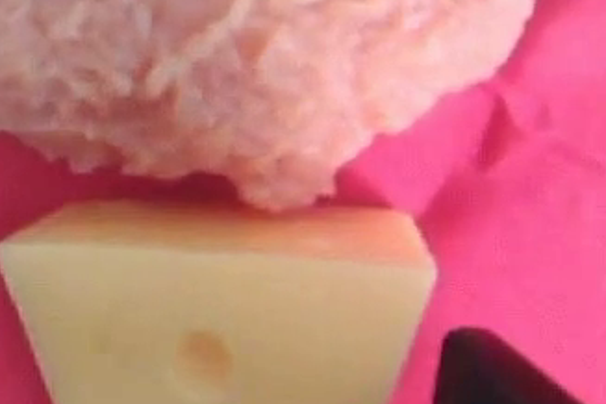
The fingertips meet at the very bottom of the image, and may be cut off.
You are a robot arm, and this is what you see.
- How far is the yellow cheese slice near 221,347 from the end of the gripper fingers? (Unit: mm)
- About 17 mm.
